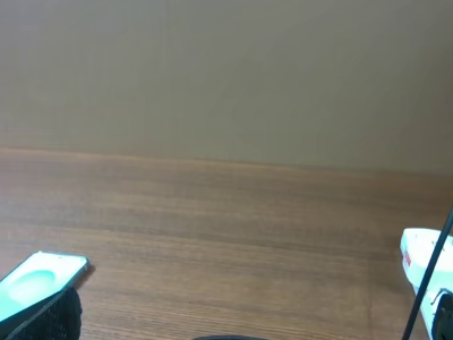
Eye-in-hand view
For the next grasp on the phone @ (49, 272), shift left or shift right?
Left.

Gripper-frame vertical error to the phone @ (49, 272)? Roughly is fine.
17 centimeters down.

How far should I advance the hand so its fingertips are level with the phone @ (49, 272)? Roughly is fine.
22 centimeters.

